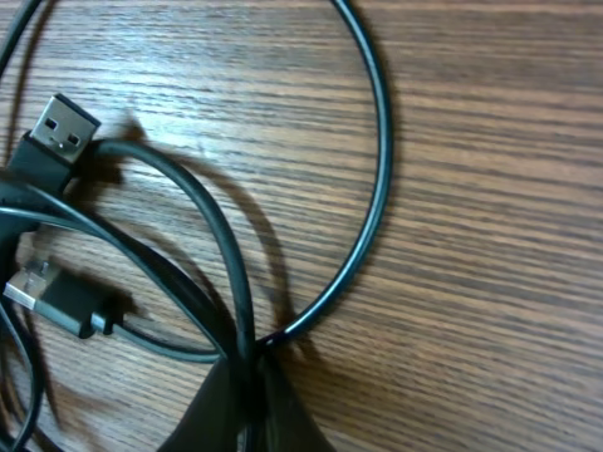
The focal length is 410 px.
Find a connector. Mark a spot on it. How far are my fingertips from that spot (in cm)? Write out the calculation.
Where the fingertips would meet: at (248, 374), depth ≈ 9.5 cm
Connector: at (57, 294), depth ≈ 10.8 cm
Forward = object depth - fingertip depth = 10.8 - 9.5 = 1.3 cm
Right of the fingertips ≈ -5.1 cm
Down from the fingertips ≈ -1.6 cm
Straight-line distance = sqrt(forward^2 + right^2 + down^2) = sqrt(1.3^2 + (-5.1)^2 + (-1.6)^2) = 5.5 cm
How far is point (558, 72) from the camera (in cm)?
7.6
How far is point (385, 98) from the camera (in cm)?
8.5
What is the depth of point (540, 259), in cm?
7.9
